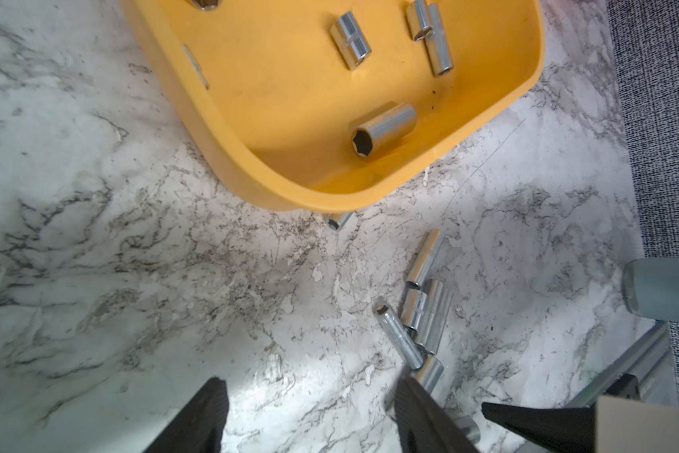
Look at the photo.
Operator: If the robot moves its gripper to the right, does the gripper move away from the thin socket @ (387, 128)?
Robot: No.
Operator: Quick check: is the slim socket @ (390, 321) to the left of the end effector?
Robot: No.
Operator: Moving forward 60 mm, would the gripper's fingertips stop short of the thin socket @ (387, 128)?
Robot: Yes.
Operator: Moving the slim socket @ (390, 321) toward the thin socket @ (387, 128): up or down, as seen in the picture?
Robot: Up.
